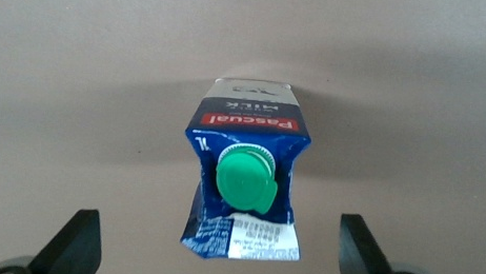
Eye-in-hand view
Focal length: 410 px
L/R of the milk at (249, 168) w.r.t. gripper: Right.
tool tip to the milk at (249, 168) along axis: 5 cm.
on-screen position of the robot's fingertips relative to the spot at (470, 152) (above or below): Below.
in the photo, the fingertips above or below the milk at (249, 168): Below.
